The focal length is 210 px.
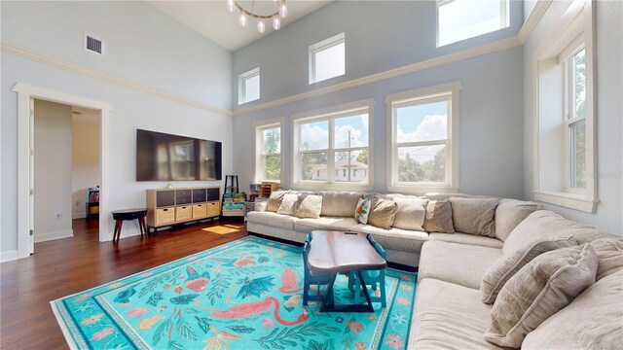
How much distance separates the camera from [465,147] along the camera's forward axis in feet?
10.0

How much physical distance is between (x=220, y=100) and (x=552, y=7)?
5.91 meters

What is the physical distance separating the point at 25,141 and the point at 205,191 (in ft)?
8.68

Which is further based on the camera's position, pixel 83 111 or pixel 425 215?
pixel 83 111

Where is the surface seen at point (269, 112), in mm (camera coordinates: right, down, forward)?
(-1010, -1497, 5105)

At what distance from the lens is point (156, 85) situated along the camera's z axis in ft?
14.4

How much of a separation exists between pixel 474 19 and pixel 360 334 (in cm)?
422

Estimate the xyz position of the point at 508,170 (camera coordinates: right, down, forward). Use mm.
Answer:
(2602, -58, 2826)

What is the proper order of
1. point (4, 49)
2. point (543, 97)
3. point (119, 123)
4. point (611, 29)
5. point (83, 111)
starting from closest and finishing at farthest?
point (611, 29) → point (543, 97) → point (4, 49) → point (119, 123) → point (83, 111)

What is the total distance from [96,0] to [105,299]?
473 centimetres

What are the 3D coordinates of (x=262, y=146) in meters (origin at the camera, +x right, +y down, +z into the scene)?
(-1.25, -0.73, 5.44)

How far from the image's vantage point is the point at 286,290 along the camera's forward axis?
2.14m

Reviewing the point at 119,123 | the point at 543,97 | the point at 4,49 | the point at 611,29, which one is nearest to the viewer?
the point at 611,29

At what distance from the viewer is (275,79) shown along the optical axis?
196 inches

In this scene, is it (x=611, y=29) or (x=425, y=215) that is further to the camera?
(x=425, y=215)

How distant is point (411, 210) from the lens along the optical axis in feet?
9.25

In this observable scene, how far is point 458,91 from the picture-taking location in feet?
10.1

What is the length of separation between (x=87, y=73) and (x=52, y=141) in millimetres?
1513

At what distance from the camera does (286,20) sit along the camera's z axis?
4.62 metres

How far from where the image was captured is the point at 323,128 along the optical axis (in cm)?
445

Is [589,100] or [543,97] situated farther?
[543,97]

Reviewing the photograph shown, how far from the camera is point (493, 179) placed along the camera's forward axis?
2906 mm

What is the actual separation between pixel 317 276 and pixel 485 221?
6.74ft
